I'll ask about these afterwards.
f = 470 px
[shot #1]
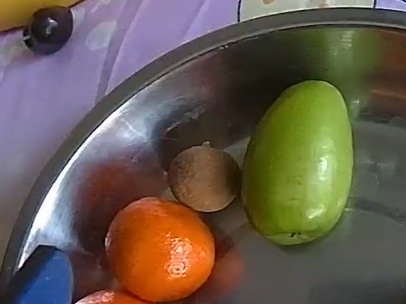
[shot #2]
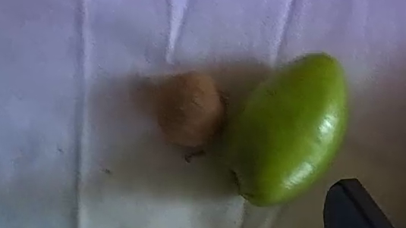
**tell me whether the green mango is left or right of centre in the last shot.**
right

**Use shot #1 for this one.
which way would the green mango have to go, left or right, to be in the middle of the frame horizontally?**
left

